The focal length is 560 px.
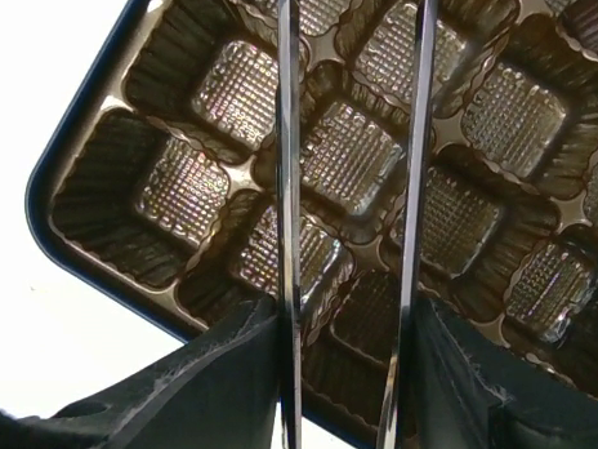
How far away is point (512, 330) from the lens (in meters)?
0.198

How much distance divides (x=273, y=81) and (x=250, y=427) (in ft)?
0.435

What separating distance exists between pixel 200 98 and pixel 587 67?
0.130m

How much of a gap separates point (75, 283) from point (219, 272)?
64mm

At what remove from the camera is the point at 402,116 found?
192mm

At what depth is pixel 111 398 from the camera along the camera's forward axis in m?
0.081

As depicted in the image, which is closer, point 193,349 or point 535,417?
point 535,417

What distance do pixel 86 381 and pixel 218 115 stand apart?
0.381ft

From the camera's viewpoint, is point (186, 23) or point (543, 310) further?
point (543, 310)

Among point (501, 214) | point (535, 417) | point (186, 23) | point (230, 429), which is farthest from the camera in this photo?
point (501, 214)

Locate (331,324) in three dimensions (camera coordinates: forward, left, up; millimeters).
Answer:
(207, -13, -37)

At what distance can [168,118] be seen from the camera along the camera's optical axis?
0.582 feet

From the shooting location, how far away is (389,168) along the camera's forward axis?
0.202m

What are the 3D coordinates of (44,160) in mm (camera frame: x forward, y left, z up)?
(160, 69, 17)

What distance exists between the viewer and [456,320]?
116mm

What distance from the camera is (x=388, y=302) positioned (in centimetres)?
20.6

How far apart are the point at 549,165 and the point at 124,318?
0.554 feet

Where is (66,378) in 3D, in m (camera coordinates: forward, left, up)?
(0.228, 0.091, -0.061)

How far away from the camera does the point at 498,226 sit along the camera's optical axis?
19.8 cm

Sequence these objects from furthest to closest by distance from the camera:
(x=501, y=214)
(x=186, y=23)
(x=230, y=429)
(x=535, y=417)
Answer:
(x=501, y=214), (x=186, y=23), (x=230, y=429), (x=535, y=417)

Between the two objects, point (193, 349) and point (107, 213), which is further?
point (107, 213)

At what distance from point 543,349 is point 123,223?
157mm

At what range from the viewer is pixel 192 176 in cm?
21.1
